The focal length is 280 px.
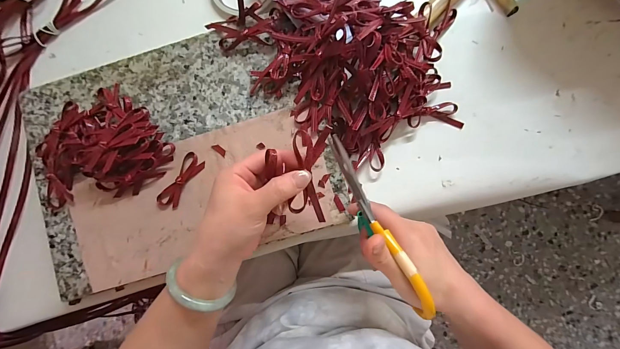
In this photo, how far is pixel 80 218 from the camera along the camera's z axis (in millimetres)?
361

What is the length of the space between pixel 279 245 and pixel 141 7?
383mm

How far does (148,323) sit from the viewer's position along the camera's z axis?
27.7 centimetres

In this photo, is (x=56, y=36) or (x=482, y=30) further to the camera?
(x=56, y=36)

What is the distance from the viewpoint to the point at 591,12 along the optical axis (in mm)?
358

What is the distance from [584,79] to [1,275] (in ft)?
2.639

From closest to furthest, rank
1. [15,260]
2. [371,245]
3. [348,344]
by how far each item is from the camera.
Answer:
[371,245], [348,344], [15,260]

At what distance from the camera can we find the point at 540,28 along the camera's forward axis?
0.362 meters

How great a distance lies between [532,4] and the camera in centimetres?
36.3

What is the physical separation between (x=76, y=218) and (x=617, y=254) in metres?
1.574

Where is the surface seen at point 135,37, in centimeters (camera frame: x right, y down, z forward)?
(-24.3, -19.2, 39.8)

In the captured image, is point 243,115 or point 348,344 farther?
point 243,115

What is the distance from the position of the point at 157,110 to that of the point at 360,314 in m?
0.370

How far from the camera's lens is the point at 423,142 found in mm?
362

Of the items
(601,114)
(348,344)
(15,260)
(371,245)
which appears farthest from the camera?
(15,260)

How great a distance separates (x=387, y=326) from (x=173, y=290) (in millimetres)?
272

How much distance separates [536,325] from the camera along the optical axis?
1018mm

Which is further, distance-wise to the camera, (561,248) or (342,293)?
(561,248)

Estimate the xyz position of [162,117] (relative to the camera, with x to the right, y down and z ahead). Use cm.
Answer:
(-18.8, -7.3, 36.3)

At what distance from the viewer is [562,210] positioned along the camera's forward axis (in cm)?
102.5

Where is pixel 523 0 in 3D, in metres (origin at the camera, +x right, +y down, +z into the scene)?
(0.274, -0.223, 0.366)

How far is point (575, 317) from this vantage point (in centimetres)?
102.1

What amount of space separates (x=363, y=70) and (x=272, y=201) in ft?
0.578
